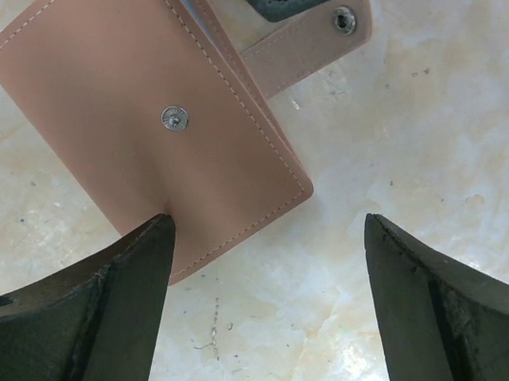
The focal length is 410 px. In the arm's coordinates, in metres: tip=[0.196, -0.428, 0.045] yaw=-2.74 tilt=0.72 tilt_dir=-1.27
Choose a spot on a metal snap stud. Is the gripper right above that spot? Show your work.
Metal snap stud: at (173, 116)
Spot straight below the gripper: (267, 222)
Offset right in the image: about -0.032 m
Offset up in the image: about 0.039 m
Image right, in the arm's axes = (cos(yaw), sin(yaw)) = (cos(-2.74), sin(-2.74)) = (-0.920, -0.391)
Image up, in the arm's axes = (-sin(yaw), cos(yaw)) = (0.391, -0.920)
Move = offset right * image right + offset up * image up = -0.032 * (-0.920, -0.391) + 0.039 * (0.391, -0.920) = (0.045, -0.023) m
Target = tip + move = (0.196, -0.428) + (0.045, -0.023) = (0.241, -0.451) m
Distance to move = sqrt(0.045^2 + (-0.023)^2) = 0.051 m
Lined up (within 0.02 m)? 0.051 >= 0.02, so no
